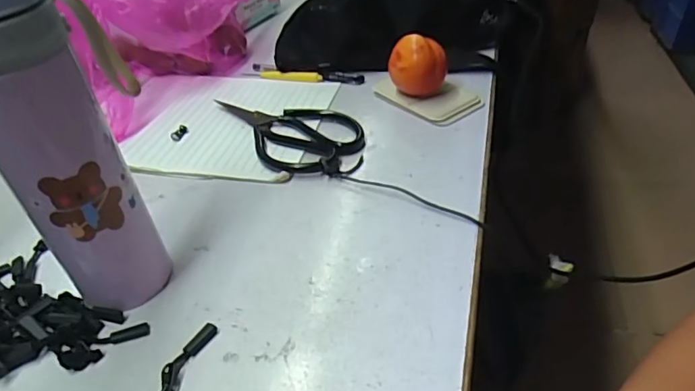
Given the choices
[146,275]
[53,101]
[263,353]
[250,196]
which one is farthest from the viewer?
[250,196]

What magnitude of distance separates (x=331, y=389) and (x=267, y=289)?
0.298ft

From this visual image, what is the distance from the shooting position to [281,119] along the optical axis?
1.647ft

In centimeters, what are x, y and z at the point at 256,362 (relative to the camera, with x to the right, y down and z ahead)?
(-5.5, 10.1, 29.7)

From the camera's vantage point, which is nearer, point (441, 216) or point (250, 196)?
point (441, 216)

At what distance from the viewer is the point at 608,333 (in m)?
1.17

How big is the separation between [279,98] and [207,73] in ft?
0.35

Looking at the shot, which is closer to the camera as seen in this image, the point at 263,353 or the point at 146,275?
the point at 263,353

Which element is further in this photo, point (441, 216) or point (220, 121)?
point (220, 121)

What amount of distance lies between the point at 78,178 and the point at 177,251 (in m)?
0.12

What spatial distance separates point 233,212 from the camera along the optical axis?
40.8 centimetres

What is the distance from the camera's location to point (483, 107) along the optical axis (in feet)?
1.64

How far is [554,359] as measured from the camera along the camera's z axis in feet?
3.78

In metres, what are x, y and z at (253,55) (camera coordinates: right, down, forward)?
(-0.124, -0.184, 0.658)

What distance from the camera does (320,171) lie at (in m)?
0.43

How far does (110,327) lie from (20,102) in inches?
6.00

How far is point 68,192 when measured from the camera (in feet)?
0.90

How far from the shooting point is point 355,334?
0.31m

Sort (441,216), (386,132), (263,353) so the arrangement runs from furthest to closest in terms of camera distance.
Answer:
(386,132) > (441,216) > (263,353)

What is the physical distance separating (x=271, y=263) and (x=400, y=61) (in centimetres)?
24.3

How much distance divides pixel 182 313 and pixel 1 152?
144 millimetres

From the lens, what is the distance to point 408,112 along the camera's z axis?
50.7 cm

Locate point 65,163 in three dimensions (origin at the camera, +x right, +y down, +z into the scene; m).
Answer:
(-0.160, -0.018, 0.279)
